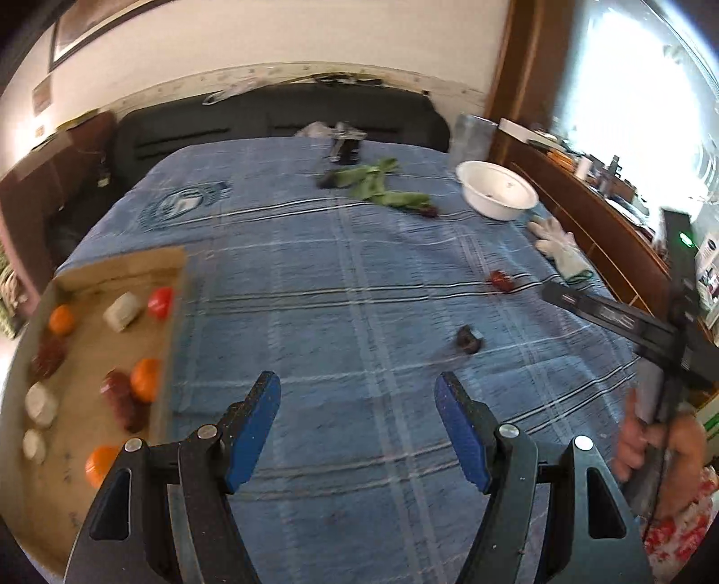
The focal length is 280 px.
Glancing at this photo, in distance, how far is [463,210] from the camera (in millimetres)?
408

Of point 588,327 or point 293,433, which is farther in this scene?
point 588,327

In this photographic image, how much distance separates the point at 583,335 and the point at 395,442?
259 mm

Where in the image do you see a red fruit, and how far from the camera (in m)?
(161,302), 0.189 m

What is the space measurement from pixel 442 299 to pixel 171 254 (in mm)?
272

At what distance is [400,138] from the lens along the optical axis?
1.159 metres

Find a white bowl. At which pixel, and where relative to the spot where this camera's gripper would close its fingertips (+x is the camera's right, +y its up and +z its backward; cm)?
(497, 191), offset (26.1, 24.4, -31.2)

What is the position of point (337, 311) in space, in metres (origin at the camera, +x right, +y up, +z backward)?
(-0.019, -0.008, -0.243)

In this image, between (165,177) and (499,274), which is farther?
(165,177)

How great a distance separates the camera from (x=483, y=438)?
2.77 inches

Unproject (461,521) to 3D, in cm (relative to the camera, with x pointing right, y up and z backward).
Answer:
(6.8, -14.5, -13.0)

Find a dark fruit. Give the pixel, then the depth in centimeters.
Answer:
[468,339], 22.0 centimeters

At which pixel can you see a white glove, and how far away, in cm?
[557, 245], 34.6 cm

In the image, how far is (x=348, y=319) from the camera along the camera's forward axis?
0.783ft

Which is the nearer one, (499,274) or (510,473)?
(510,473)

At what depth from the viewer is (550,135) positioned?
0.763 m

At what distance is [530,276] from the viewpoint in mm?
292

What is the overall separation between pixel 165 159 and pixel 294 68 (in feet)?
3.479

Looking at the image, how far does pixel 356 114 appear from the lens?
3.527 feet

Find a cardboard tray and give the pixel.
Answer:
(113, 269)

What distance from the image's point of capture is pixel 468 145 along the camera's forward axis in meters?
0.461

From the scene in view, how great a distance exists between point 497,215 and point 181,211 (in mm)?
486
